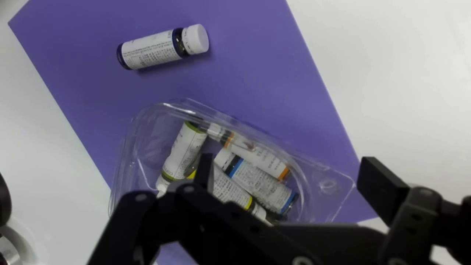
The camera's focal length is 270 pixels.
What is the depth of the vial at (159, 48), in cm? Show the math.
Real size: about 8.1 cm
Endpoints: (118, 59), (207, 36)
Size in pixels = sqrt((207 - 118)^2 + (59 - 36)^2) = 92 px
Depth = focal length * real size / size in pixels = 270 * 8.1 / 92 = 23.8 cm
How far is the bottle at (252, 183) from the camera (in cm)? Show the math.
Real size: about 2.3 cm
Endpoints: (247, 191), (261, 170)
Size in pixels = sqrt((261 - 247)^2 + (191 - 170)^2) = 25 px
Depth = focal length * real size / size in pixels = 270 * 2.3 / 25 = 24.8 cm
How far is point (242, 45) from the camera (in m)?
0.227
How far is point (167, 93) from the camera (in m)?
0.260
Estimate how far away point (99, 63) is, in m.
0.271
